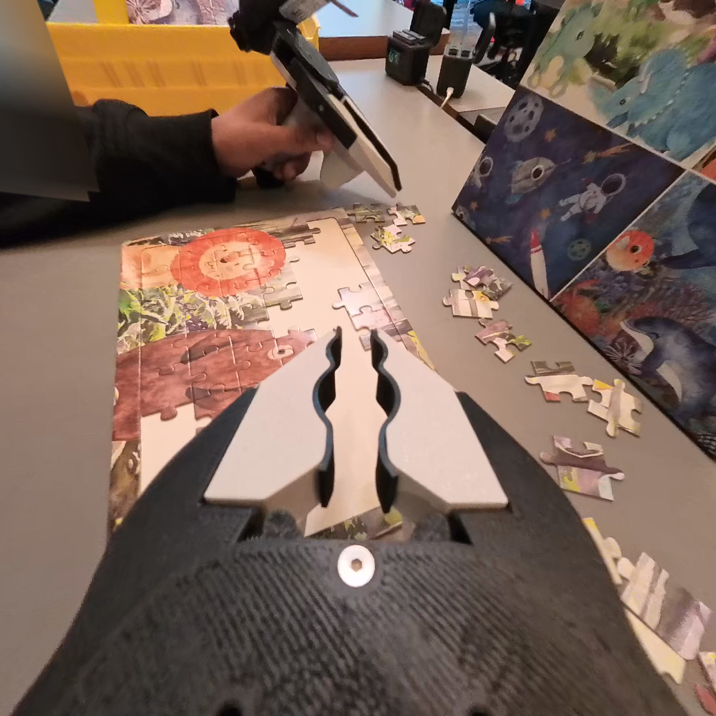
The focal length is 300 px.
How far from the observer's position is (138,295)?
0.817 feet

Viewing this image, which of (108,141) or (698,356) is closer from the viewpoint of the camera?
(698,356)

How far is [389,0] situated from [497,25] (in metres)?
2.005

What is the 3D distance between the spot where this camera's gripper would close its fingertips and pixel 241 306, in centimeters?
13.8

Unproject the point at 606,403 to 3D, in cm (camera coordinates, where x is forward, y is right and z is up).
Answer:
(21.6, 17.8, -3.3)

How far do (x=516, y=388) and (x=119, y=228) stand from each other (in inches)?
15.18

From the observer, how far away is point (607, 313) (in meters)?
0.232

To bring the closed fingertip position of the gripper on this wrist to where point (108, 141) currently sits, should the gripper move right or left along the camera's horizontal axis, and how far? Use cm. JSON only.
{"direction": "left", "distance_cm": 21.8}

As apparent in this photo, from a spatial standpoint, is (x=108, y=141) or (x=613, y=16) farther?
(x=108, y=141)

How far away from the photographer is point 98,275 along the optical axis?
258 mm

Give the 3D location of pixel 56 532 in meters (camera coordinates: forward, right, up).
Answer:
(0.159, -0.159, -0.092)

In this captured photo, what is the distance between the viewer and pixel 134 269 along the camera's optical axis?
0.867 ft

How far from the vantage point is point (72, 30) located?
0.993 ft

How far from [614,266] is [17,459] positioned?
414 millimetres

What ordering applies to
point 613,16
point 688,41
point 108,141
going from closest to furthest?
point 688,41
point 613,16
point 108,141

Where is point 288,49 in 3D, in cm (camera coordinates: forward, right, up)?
(24.4, -5.6, 25.1)

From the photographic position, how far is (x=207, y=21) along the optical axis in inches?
16.17

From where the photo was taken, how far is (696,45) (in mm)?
174

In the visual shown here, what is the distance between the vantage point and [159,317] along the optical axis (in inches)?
9.34

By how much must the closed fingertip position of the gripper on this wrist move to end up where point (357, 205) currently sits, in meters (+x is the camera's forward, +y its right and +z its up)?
(0.182, -0.001, 0.155)

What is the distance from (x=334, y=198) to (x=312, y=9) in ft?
0.475

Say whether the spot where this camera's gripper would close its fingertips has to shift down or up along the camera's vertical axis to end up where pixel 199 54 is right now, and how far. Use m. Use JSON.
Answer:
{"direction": "up", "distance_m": 0.324}

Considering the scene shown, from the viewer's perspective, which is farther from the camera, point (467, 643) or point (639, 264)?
point (639, 264)

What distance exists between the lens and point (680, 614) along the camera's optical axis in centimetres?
15.3

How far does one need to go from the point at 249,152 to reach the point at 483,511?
0.345 meters

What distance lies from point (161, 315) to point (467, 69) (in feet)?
1.992

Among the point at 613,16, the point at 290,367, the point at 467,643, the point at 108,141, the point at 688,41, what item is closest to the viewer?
the point at 467,643
